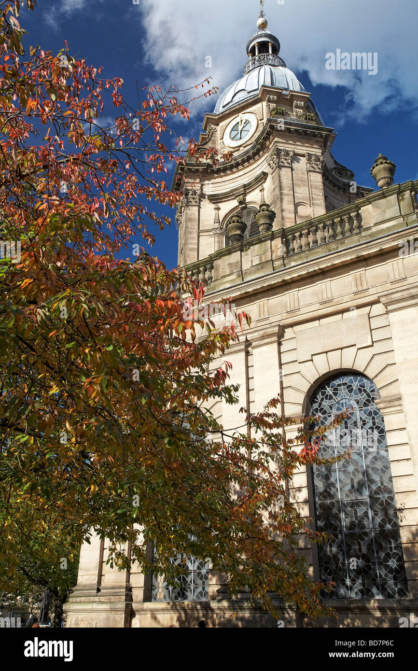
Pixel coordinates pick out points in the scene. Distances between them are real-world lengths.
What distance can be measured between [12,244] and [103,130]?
304 cm

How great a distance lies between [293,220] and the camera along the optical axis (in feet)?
72.9

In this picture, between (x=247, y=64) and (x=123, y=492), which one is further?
(x=247, y=64)

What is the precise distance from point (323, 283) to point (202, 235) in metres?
13.3

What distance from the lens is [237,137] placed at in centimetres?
2777

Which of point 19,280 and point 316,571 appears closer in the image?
point 19,280

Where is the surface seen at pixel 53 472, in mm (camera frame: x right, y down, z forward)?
(-2339, 2063, 7785)

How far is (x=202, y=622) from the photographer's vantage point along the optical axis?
11906mm

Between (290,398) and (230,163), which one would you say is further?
(230,163)

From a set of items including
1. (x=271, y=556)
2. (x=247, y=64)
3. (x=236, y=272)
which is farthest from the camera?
(x=247, y=64)

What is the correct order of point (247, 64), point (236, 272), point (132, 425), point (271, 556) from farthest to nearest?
1. point (247, 64)
2. point (236, 272)
3. point (271, 556)
4. point (132, 425)

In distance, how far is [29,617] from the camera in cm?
5116

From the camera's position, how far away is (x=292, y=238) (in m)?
14.7

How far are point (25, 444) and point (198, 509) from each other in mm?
3280

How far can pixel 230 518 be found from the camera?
343 inches

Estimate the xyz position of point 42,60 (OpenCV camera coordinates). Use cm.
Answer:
(-254, -419, 788)

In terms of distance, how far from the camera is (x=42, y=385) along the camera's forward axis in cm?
637

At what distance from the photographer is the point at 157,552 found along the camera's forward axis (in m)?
9.81

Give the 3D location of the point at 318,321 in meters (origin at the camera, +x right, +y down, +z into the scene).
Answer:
(2.80, -0.36, 13.27)

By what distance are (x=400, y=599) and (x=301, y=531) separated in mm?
2370

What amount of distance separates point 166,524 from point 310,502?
15.3 feet

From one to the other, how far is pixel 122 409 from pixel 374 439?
6.68 meters

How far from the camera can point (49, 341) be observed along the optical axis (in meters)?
5.44
